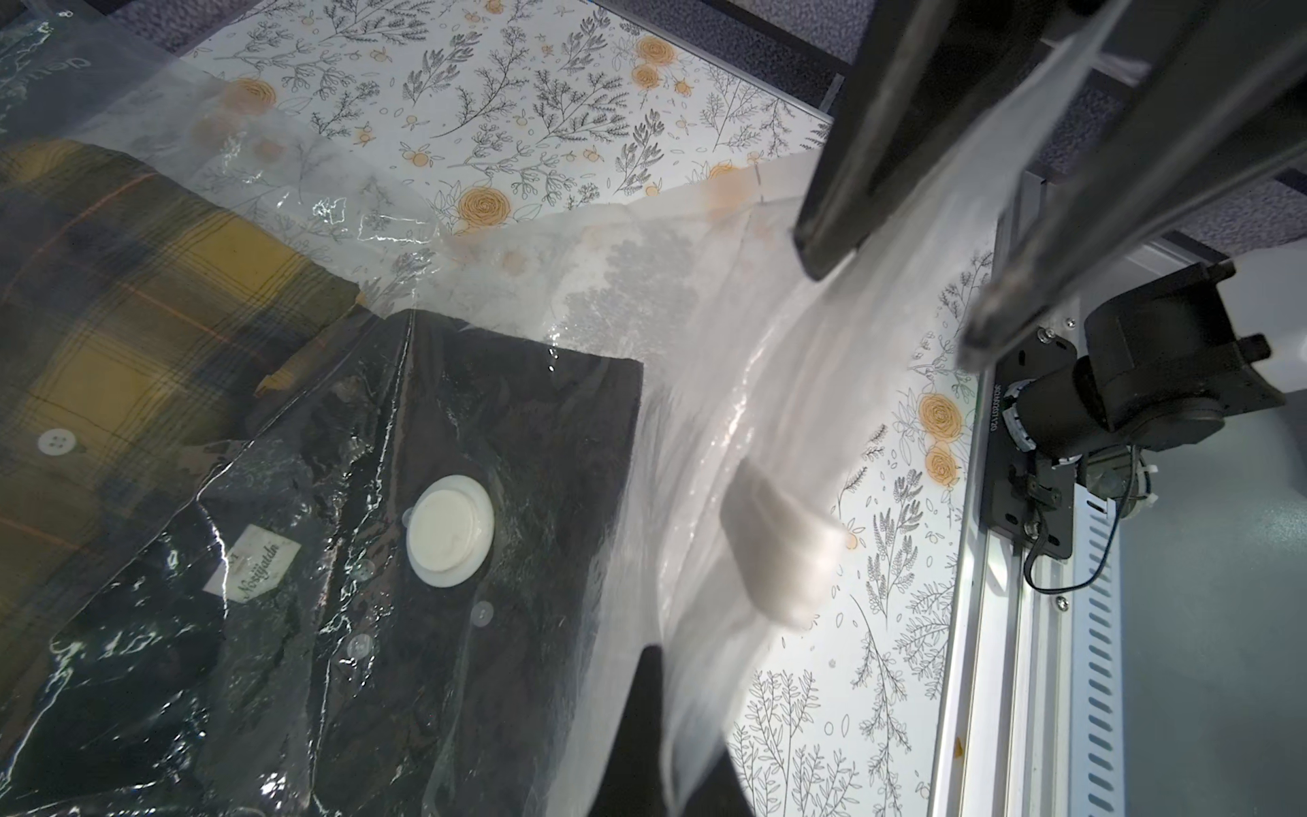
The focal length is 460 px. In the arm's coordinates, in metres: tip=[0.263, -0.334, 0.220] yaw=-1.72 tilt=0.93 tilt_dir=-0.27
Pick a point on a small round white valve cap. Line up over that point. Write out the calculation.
Small round white valve cap: at (451, 523)
Where the gripper would land: (606, 649)
Offset right in the picture ≈ -0.085 m
Offset up in the picture ≈ 0.056 m
Picture right, in the arm's axes = (cos(yaw), sin(yaw)) = (cos(-1.72), sin(-1.72)) = (-0.149, -0.989)
Picture up, in the arm's axes = (-sin(yaw), cos(yaw)) = (0.989, -0.149)
Move = offset right * picture right + offset up * picture up = -0.085 * (-0.149, -0.989) + 0.056 * (0.989, -0.149) = (0.068, 0.076) m
Target = tip + move = (0.263, -0.334) + (0.068, 0.076) = (0.331, -0.258) m
Distance to move = sqrt(0.068^2 + 0.076^2) = 0.102 m
Lined up to begin with (within 0.02 m)? 0.102 >= 0.02, so no
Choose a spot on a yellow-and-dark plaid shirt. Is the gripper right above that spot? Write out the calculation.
Yellow-and-dark plaid shirt: at (160, 304)
Where the gripper would land: (606, 649)
Offset right in the picture ≈ -0.246 m
Offset up in the picture ≈ 0.153 m
Picture right, in the arm's axes = (cos(yaw), sin(yaw)) = (cos(-1.72), sin(-1.72)) = (-0.149, -0.989)
Picture up, in the arm's axes = (-sin(yaw), cos(yaw)) = (0.989, -0.149)
Move = offset right * picture right + offset up * picture up = -0.246 * (-0.149, -0.989) + 0.153 * (0.989, -0.149) = (0.188, 0.220) m
Target = tip + move = (0.263, -0.334) + (0.188, 0.220) = (0.451, -0.114) m
Distance to move = sqrt(0.188^2 + 0.220^2) = 0.289 m
Lined up (within 0.02 m)? 0.289 >= 0.02, so no
